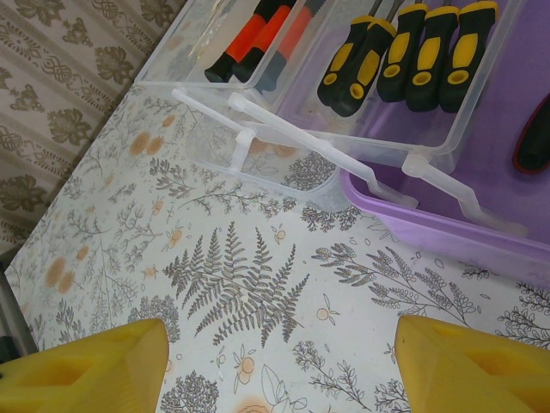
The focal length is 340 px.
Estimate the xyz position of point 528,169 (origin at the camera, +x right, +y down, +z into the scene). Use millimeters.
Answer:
(139, -21, 184)

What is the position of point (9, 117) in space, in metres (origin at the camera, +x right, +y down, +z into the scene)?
(-0.431, -0.142, 0.532)

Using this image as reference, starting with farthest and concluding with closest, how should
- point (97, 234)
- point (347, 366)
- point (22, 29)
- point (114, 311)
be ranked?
point (22, 29)
point (97, 234)
point (114, 311)
point (347, 366)

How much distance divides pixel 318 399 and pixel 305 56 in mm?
201

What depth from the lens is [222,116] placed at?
0.201 meters

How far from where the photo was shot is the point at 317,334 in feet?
0.731

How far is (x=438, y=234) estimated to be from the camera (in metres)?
0.152

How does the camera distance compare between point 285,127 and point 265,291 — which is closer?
point 285,127

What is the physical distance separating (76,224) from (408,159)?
0.468 m

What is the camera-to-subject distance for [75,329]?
36.2 cm

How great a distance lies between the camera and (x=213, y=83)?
19.3cm

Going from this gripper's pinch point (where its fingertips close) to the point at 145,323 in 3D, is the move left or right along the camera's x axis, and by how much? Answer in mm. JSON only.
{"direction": "left", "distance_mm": 35}

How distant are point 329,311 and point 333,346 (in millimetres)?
22

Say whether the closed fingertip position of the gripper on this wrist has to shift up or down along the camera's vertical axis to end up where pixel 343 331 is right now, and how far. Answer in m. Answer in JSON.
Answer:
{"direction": "down", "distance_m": 0.045}

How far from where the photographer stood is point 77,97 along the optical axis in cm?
59.2

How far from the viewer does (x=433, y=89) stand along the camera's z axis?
0.152m

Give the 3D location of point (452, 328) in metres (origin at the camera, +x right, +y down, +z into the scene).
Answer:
(0.043, 0.030, 0.081)

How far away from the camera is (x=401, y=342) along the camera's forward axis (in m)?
0.090

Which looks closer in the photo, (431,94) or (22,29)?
(431,94)

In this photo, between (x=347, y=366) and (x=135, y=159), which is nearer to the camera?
(x=347, y=366)

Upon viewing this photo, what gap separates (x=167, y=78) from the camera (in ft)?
0.770

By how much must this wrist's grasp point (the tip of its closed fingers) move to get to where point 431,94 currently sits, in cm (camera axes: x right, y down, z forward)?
(6.9, -8.7, 5.9)

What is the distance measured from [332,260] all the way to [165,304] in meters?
0.166

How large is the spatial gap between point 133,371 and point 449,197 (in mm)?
204

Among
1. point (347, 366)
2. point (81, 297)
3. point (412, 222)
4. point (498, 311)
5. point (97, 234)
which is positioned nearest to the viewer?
point (412, 222)

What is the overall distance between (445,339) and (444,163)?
3.25 inches

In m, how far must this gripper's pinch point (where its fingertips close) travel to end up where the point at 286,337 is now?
0.150
